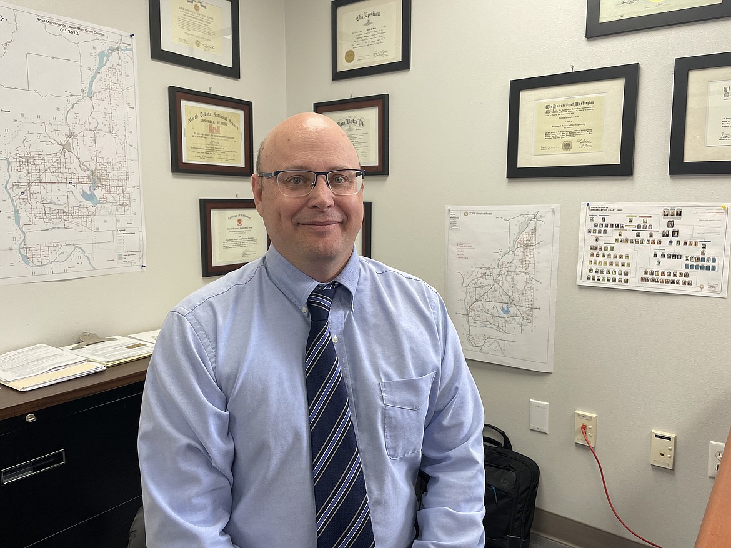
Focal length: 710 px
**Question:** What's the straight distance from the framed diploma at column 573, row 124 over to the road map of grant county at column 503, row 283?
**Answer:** 0.57m

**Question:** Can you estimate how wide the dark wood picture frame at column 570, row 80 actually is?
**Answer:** 0.43m

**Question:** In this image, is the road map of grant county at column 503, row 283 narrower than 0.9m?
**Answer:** yes

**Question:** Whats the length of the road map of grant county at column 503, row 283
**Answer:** 0.55m

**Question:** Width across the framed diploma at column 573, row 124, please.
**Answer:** 0.43m

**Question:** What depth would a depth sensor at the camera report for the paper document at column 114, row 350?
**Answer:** 2.19m

